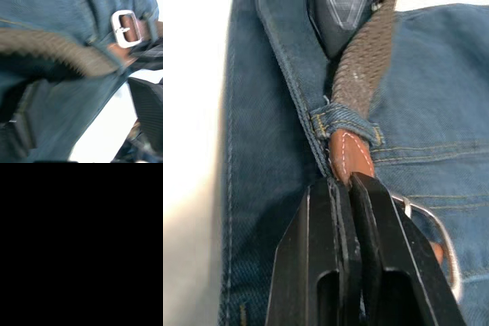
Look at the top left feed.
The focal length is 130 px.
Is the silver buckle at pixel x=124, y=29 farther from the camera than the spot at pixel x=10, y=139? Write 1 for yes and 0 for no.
1
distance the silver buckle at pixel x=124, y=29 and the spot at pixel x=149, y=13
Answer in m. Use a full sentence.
Going straight from the silver buckle at pixel x=124, y=29 to the spot at pixel x=149, y=13 covers 0.090 meters.
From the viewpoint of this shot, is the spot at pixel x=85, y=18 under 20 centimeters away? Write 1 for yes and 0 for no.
1
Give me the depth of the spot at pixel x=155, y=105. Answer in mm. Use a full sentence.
The spot at pixel x=155, y=105 has a depth from the camera of 70 millimeters.
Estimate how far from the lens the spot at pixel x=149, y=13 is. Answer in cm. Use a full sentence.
From the lens, the spot at pixel x=149, y=13 is about 21.0 centimeters away.
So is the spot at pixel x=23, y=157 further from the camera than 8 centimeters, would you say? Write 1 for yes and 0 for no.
0
